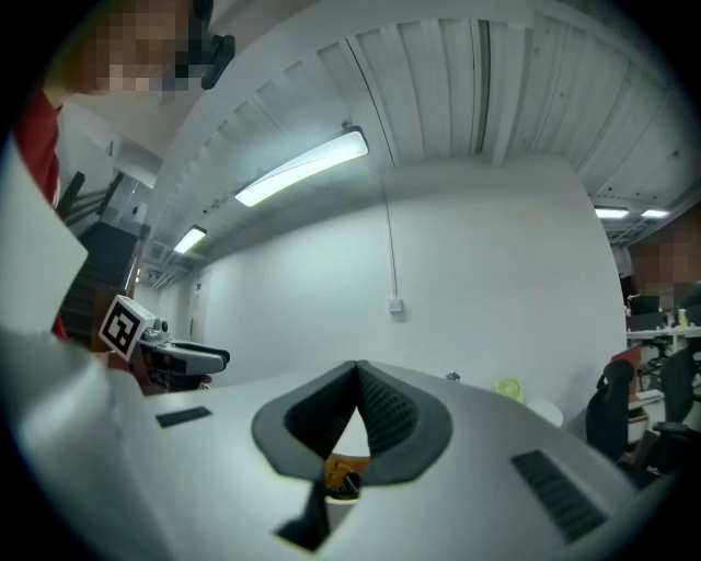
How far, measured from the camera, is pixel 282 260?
1.705m

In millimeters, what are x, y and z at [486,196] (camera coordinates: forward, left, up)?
(1041, -1075, 670)

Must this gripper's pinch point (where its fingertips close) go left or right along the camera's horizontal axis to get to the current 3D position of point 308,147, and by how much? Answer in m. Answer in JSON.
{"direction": "left", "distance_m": 0.300}

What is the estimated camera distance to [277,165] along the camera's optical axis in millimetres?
1009

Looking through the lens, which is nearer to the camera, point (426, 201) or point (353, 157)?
point (353, 157)

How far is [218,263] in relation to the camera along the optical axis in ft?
7.897

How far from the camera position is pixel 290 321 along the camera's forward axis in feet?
4.790

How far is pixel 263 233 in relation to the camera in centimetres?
199.5

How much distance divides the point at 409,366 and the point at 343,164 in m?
1.828

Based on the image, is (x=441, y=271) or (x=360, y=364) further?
(x=441, y=271)

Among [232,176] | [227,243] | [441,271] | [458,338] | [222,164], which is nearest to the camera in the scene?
[458,338]

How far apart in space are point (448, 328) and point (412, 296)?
32.1 cm

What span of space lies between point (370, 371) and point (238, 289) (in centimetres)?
241.5

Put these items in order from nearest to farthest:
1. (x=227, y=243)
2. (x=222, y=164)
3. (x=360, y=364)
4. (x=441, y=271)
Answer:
(x=360, y=364)
(x=441, y=271)
(x=222, y=164)
(x=227, y=243)

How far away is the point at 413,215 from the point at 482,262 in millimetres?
636

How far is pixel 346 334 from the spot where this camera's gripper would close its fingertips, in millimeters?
1178

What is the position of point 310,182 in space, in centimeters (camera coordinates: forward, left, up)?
(163.8, 47.8, 106.8)

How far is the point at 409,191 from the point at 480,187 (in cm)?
61.8

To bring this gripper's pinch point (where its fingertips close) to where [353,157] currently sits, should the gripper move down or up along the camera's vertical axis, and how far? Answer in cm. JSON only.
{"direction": "up", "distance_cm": 88.0}

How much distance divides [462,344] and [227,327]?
2616 millimetres

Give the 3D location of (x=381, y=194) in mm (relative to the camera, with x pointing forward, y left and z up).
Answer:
(1422, -257, 787)

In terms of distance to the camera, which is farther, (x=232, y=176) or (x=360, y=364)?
(x=232, y=176)

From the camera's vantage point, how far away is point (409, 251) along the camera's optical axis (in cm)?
119.7

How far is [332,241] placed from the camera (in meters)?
1.495

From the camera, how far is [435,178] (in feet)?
4.117

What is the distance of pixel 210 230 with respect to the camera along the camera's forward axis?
2.300 m

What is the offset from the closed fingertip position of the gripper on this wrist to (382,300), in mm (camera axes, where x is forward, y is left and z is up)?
(1078, -217, -103)
